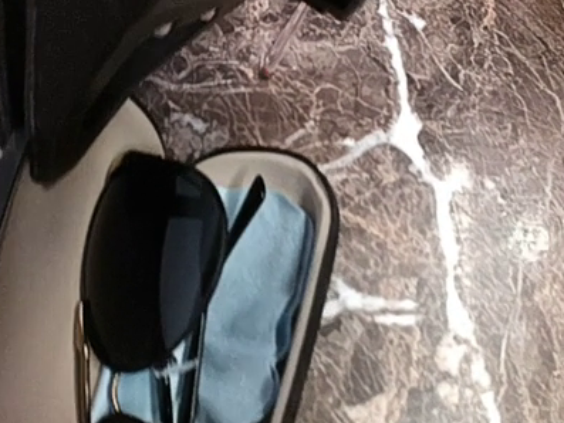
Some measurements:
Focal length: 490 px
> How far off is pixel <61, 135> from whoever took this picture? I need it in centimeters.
10.1
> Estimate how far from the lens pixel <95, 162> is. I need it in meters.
0.136
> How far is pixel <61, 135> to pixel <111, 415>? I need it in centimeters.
8.4
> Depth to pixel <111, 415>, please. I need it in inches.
5.2
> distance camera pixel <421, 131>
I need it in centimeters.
18.5
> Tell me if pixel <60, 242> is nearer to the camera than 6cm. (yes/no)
no
